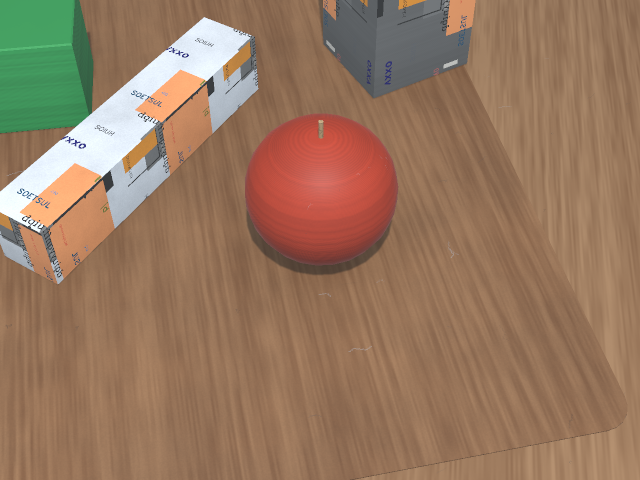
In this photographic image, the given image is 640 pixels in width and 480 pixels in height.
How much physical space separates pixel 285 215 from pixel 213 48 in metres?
0.155

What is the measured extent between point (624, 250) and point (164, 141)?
0.264 m

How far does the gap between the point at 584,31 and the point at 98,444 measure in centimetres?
42.7

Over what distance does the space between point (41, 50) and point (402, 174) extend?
220 millimetres

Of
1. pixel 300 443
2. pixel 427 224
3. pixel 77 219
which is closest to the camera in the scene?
pixel 300 443

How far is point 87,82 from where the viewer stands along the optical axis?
0.600 meters

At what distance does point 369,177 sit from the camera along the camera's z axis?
477mm

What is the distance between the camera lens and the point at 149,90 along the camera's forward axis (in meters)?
0.555

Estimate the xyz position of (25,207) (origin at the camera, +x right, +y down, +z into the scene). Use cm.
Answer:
(-15.1, -1.7, 49.4)

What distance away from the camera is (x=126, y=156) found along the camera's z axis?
521 millimetres

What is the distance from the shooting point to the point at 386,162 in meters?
0.489

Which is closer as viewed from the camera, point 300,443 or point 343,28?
point 300,443

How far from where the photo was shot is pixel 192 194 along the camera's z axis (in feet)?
1.832

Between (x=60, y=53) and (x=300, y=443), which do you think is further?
(x=60, y=53)

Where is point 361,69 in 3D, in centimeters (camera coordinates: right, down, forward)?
(2.6, -10.8, 61.3)

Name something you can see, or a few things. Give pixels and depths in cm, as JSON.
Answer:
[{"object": "box", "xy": [125, 149], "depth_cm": 52.2}]

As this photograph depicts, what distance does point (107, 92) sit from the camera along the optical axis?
2.032 ft

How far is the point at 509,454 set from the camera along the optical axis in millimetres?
447
